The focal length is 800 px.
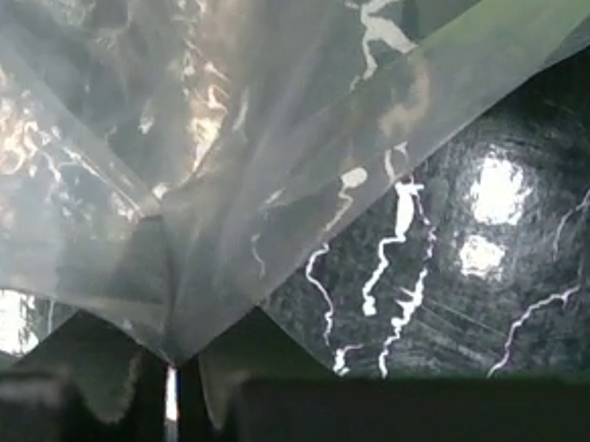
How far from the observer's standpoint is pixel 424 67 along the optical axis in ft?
0.657

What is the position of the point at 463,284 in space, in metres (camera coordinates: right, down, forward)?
(0.042, 0.016, 0.213)

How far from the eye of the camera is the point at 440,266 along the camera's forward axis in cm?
21.3

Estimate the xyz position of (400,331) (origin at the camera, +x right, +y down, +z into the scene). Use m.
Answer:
(0.028, 0.029, 0.225)

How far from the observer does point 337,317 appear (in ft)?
0.752

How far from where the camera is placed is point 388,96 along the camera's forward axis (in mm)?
205

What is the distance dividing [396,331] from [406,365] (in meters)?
0.011

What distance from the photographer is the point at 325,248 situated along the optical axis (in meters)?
0.221

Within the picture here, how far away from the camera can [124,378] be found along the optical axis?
0.253ft

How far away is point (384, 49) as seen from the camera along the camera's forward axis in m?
0.200

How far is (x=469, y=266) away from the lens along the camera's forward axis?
8.29 inches

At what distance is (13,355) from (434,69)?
0.584 feet

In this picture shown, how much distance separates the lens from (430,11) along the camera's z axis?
0.194m

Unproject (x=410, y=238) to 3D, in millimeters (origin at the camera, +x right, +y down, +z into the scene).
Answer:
(29, 4, 212)
